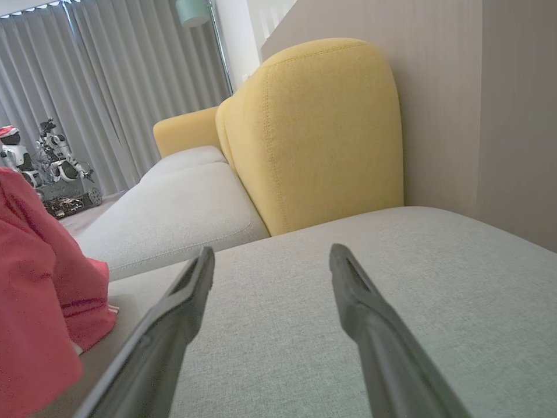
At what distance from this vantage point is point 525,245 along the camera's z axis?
0.333m

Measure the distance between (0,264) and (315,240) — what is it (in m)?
0.363

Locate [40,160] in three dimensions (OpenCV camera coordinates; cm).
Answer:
(-256.7, -52.9, 299.3)

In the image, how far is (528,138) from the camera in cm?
48.8

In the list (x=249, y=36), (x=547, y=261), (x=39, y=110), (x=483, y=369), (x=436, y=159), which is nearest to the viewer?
(x=483, y=369)

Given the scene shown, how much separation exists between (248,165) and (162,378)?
2.332 feet

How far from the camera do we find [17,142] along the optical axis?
298.0cm

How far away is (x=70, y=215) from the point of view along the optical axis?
9.448 ft

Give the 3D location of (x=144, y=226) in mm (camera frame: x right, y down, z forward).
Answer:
(-348, 46, 726)

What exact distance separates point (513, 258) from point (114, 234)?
789 mm

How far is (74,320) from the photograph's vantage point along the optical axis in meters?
0.281

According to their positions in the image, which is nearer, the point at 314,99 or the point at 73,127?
the point at 314,99

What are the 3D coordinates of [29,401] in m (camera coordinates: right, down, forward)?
(-0.188, 0.145, 0.190)

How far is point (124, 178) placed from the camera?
3551 millimetres

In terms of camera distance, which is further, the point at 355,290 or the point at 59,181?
the point at 59,181

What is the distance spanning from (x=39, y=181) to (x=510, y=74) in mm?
3871

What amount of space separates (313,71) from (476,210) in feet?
1.253

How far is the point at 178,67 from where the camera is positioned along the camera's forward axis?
11.131 feet

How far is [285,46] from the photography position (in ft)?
4.217

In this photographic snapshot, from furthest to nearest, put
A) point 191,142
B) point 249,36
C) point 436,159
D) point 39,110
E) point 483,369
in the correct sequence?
point 39,110 → point 191,142 → point 249,36 → point 436,159 → point 483,369

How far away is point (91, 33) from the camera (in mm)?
3110

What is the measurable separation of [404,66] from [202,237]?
55.3cm

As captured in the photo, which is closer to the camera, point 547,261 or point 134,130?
point 547,261
